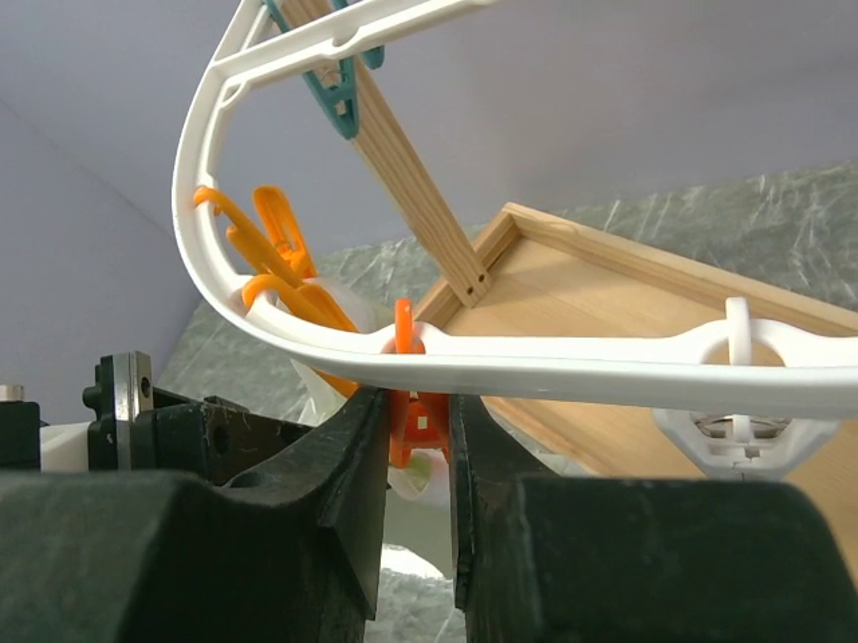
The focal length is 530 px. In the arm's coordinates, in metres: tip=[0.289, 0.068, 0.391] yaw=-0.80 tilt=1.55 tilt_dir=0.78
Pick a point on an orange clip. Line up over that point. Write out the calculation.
Orange clip: pixel (431, 418)
Spot straight below the gripper: (420, 383)
Error right in the image ≈ 0.019 m
Error up in the image ≈ -0.028 m
Image right, in the arm's axes = (cos(yaw), sin(yaw)) = (cos(-0.80), sin(-0.80)) = (0.697, -0.717)
Image up, in the arm's axes = (-sin(yaw), cos(yaw)) = (0.717, 0.697)
Move = error right × image right + error up × image up = 0.019 × (0.697, -0.717) + (-0.028) × (0.717, 0.697) = (-0.007, -0.033) m
Target = tip + move = (0.289, 0.068) + (-0.007, -0.033) = (0.282, 0.035) m
Distance to move = √((-0.007)² + (-0.033)²) = 0.034 m
Lined up already (within 0.02 m)? 0.034 ≥ 0.02, so no
